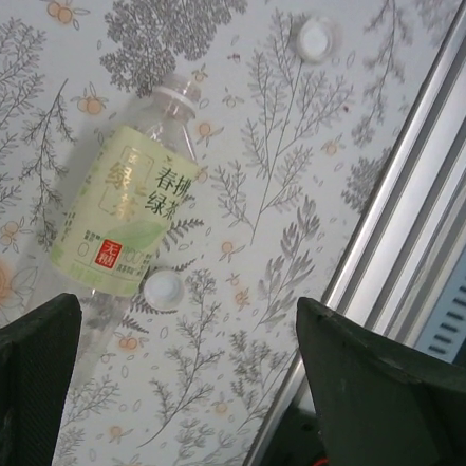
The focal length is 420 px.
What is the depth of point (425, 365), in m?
0.081
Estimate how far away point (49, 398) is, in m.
0.116
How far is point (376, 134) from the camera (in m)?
0.310
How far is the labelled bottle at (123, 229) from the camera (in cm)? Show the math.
Real size ≈ 6.0 cm
Opposite edges: (74, 203), (157, 247)
Size in the image = √((157 - 74)² + (247 - 203)²) = 94 px
Distance from the camera = focal length × real size / size in the image = 420 × 6.0 / 94 = 26.8 cm
